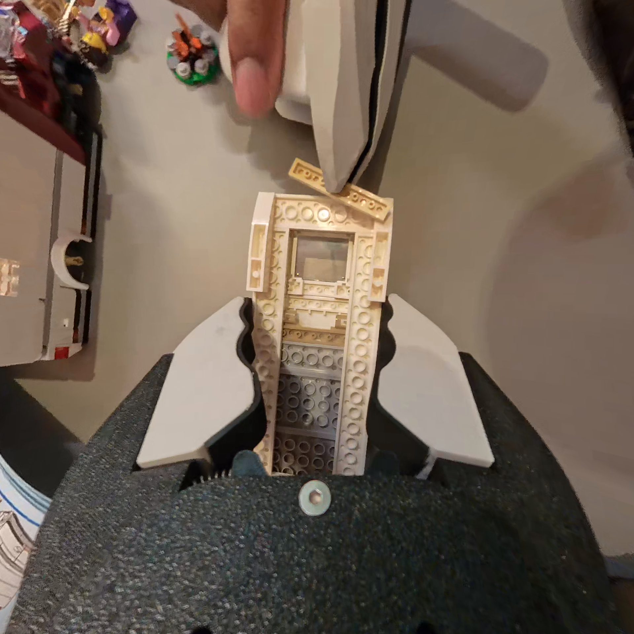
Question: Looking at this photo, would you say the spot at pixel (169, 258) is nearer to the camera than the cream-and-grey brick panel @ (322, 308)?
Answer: no

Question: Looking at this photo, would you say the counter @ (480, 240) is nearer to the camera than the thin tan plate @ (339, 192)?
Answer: no

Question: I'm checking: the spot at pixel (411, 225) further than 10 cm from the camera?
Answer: yes

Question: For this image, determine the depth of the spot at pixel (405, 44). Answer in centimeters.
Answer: 16 cm

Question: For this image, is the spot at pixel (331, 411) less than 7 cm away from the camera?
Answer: no

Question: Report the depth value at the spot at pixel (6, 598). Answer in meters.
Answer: 0.12 m

